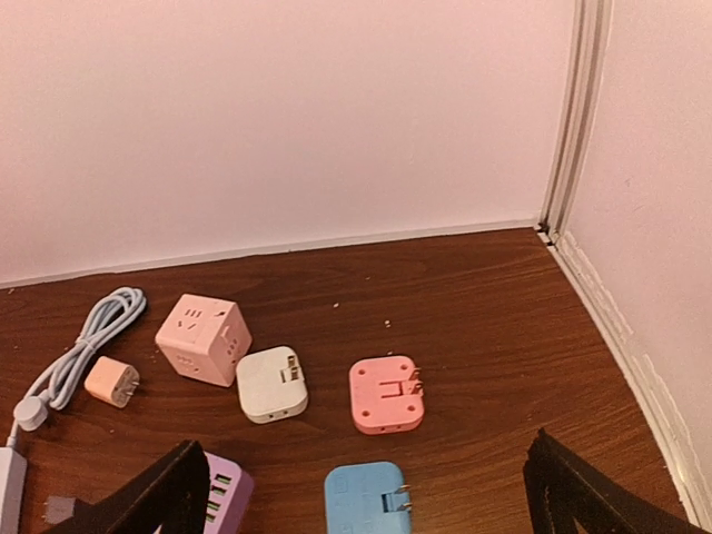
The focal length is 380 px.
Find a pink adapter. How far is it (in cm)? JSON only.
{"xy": [386, 386], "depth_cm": 29.7}
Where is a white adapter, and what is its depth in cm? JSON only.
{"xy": [273, 394], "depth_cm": 29.7}
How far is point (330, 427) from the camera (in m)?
0.288
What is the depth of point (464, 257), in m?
0.435
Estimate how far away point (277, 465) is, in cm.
26.4
